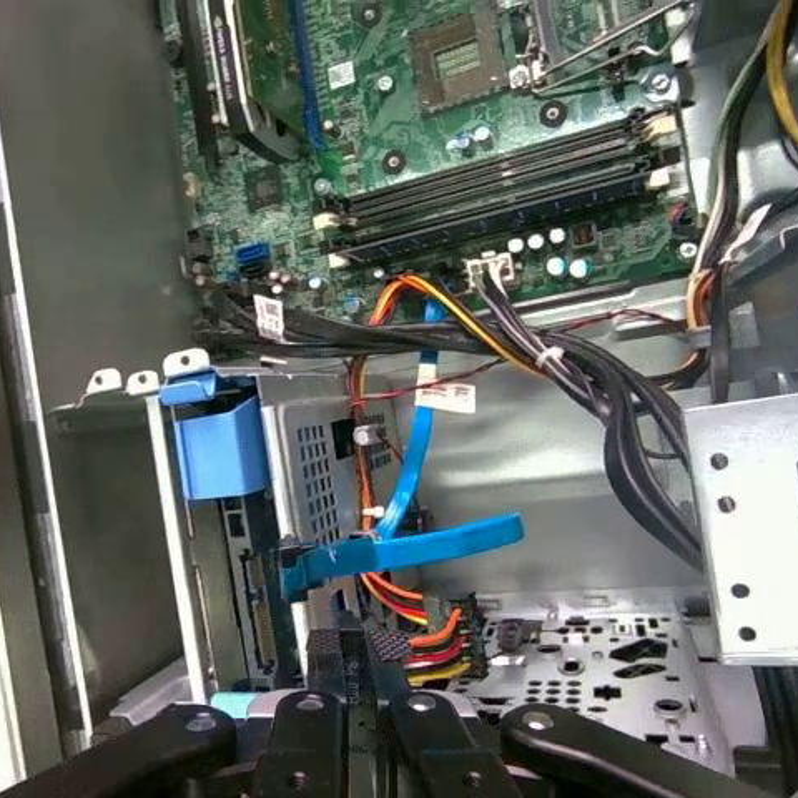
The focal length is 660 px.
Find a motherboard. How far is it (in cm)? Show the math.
Location: (369, 140)
Endpoints: (185, 159), (684, 159)
Size in the image = 684 − 185 = 499 px
Physical size ≈ 24.9 cm
Distance = focal length × physical size ÷ size in the image = 660 × 24.9 ÷ 499 = 32.9 cm
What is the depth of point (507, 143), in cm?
30.3
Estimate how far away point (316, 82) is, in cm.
33.9
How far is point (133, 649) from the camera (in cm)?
26.7
